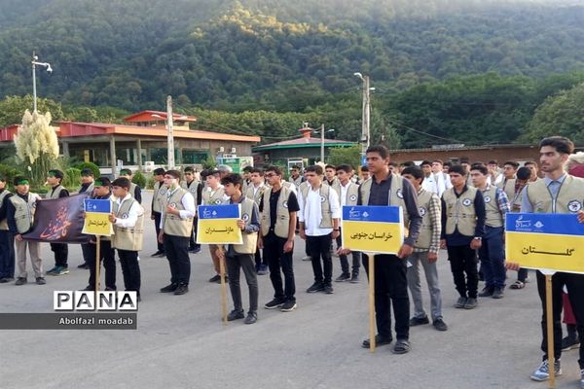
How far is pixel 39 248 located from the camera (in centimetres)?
983

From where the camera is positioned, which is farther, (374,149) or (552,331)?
(374,149)

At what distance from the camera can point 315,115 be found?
72.8 meters

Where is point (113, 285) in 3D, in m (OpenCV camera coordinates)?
(-2.72, 1.38, 8.59)

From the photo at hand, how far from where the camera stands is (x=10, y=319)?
7402 millimetres

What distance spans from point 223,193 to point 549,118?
49.7 m

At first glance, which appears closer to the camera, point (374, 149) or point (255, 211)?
point (374, 149)

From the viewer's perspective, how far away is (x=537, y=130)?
5275 cm

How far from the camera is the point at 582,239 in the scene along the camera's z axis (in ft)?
14.5

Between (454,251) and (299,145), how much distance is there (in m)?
48.5

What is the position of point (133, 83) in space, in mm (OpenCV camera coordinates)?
(-22042, -15531, 78688)

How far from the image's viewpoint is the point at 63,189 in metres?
10.3

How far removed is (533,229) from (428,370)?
1596 mm

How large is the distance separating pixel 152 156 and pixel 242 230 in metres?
51.8

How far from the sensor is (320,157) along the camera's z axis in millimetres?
55438

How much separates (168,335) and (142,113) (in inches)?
1950

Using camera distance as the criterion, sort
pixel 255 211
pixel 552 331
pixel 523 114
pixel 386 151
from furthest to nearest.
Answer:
pixel 523 114
pixel 255 211
pixel 386 151
pixel 552 331

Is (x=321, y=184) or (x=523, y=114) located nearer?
(x=321, y=184)

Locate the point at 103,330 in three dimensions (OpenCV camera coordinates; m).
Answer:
(-2.29, 1.65, 6.86)

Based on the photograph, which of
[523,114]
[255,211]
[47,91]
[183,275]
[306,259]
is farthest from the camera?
[47,91]

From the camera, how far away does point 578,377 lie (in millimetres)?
4906

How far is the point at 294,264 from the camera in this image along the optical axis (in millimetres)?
11453

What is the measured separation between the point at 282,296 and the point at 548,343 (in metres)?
3.81
